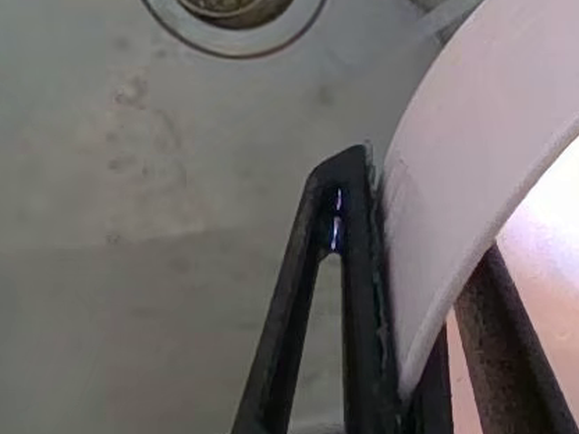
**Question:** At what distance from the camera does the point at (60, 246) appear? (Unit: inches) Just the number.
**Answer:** 18.3

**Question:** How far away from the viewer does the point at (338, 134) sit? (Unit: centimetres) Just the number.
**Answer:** 52.6

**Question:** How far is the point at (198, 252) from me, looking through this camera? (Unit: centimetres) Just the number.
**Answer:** 49.2

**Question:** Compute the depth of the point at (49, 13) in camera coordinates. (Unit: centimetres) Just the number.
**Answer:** 46.5

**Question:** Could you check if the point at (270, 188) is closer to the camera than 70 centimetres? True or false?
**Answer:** True.

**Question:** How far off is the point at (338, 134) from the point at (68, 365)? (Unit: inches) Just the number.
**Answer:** 7.8

